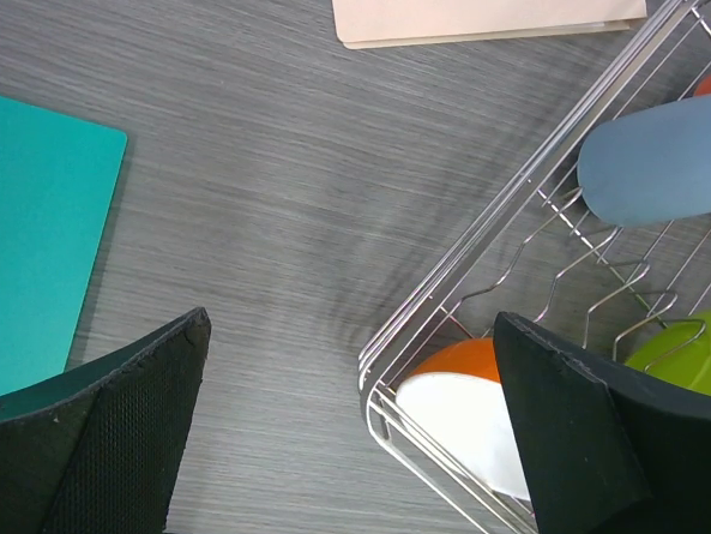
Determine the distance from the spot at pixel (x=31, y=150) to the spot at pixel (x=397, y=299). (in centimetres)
Approximately 24.4 centimetres.

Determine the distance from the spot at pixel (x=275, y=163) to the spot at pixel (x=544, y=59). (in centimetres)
Approximately 21.8 centimetres.

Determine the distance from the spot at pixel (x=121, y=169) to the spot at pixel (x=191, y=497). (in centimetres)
Approximately 21.6 centimetres.

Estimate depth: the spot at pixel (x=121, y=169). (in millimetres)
Roughly 296 millimetres.

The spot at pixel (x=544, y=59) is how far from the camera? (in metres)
Its depth is about 0.348 metres.

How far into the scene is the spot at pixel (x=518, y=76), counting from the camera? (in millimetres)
344 millimetres or so.

